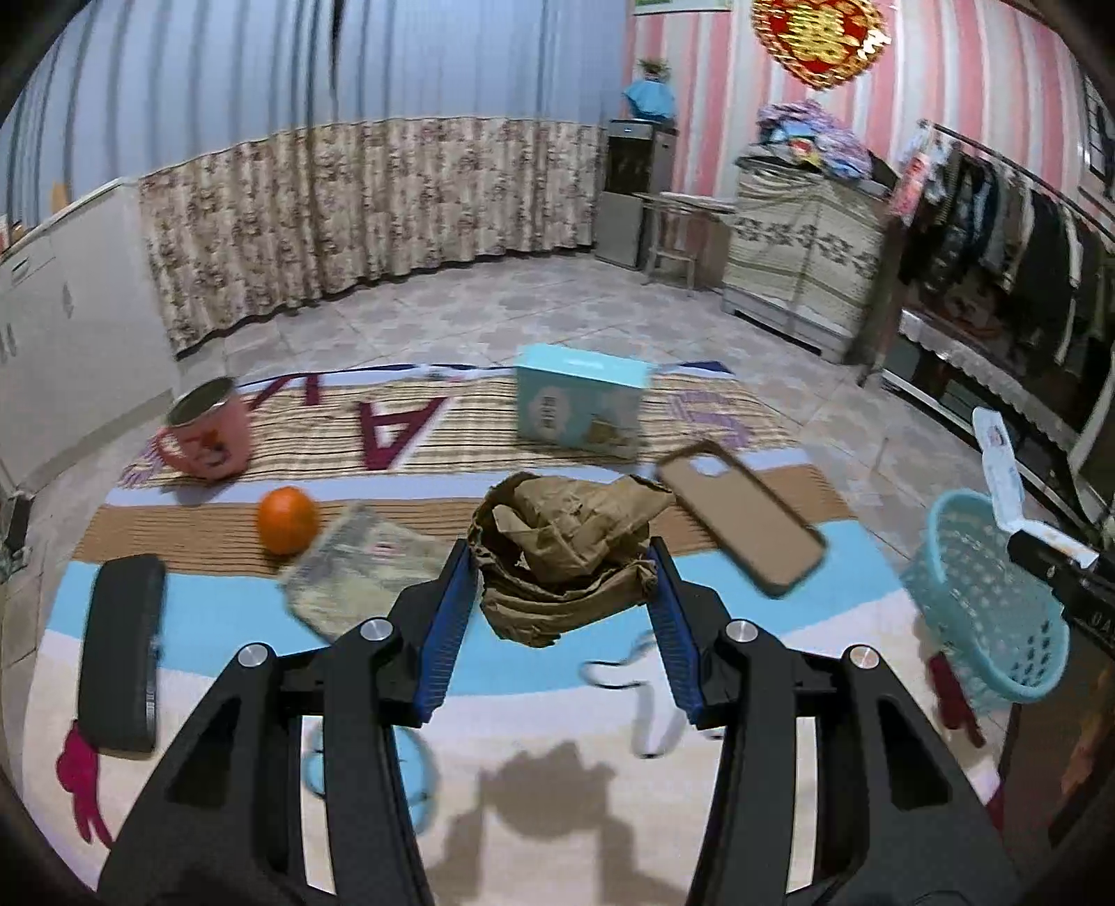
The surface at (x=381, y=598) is 0.0 cm above the table.
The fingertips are 11.9 cm off the table.
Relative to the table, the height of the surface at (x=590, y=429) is 2.1 cm.
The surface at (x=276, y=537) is 2.2 cm above the table.
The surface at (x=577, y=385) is 5.8 cm above the table.
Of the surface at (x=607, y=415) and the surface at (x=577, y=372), the surface at (x=577, y=372) is higher.
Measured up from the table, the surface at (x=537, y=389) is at 4.7 cm.
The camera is 22.6 cm above the table.
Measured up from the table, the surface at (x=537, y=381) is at 5.5 cm.
